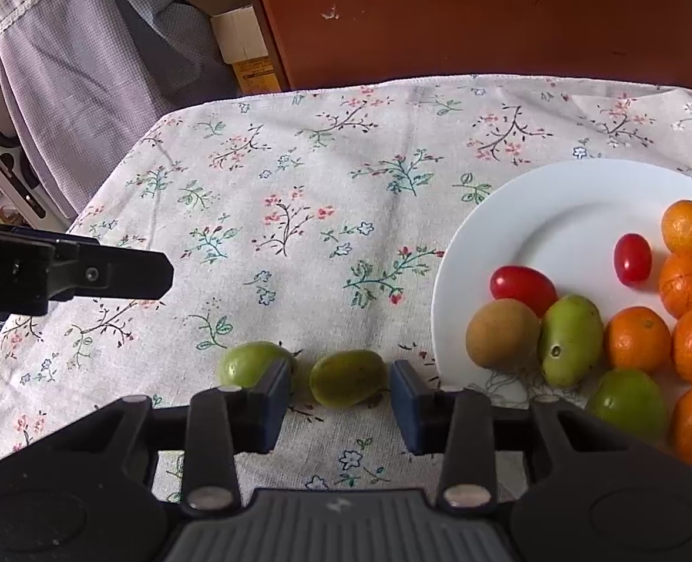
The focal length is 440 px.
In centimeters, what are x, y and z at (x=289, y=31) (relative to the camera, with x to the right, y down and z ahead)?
(-4.7, -21.2, 32.8)

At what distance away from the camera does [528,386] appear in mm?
158

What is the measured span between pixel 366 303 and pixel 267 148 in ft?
0.561

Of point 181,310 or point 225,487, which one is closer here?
point 225,487

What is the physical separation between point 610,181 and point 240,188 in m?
0.239

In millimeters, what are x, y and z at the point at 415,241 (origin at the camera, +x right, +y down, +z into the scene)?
(37, -21, 230)

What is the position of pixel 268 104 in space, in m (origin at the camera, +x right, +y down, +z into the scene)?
(-0.068, -0.154, 0.357)

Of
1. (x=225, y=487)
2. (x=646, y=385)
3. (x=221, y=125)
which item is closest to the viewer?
(x=225, y=487)

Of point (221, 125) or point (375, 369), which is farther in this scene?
point (221, 125)

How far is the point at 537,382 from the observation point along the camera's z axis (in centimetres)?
16.0

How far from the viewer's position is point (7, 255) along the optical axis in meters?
0.088

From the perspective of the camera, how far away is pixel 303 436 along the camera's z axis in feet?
0.572

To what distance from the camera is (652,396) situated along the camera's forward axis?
0.394 ft

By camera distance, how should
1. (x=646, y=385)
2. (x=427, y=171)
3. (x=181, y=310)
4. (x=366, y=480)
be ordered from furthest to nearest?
(x=427, y=171) → (x=181, y=310) → (x=366, y=480) → (x=646, y=385)

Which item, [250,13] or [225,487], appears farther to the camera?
[250,13]

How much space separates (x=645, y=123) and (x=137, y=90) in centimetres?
54.9

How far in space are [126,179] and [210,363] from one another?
0.724 ft

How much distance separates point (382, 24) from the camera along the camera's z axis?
300 mm

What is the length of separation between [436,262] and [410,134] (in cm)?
11.4

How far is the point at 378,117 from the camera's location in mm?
306

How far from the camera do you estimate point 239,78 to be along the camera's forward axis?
534mm

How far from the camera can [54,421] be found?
0.198 m

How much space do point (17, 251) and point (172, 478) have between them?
4.91 inches
